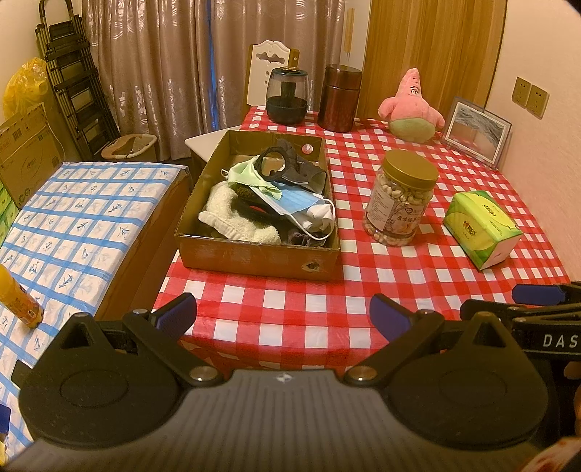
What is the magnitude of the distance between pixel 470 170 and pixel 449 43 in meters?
0.46

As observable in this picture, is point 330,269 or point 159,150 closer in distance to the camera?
point 330,269

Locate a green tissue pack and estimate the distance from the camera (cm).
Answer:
(483,229), 37.3 cm

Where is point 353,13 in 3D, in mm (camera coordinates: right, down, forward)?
(301, -944, 873)

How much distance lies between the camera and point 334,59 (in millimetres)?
1424

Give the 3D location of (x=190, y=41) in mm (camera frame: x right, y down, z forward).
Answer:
(-599, -1210, 1356)

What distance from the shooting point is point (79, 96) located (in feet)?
4.78

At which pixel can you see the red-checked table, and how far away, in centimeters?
(326, 298), 36.0 centimeters

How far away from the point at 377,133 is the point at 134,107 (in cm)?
189.8

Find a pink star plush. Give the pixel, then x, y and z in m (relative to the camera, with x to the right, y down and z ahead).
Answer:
[412,109], at (0.385, -0.363, 0.691)

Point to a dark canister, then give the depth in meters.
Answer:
[339,98], 0.704 meters

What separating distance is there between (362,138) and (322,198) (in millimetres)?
432

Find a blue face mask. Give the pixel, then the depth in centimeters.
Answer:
(294,203), 40.3 centimeters

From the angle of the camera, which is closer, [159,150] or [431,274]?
[431,274]

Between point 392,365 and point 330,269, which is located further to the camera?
point 330,269

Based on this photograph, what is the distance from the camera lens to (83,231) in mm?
794

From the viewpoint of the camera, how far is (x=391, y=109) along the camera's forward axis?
724 millimetres

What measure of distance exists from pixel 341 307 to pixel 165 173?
981mm

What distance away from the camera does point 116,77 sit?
1.56 meters

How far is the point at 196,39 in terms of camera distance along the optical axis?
134.1 centimetres

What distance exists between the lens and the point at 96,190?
97.2 centimetres

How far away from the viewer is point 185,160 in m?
2.05

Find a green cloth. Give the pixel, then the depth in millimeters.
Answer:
[250,174], 447 millimeters
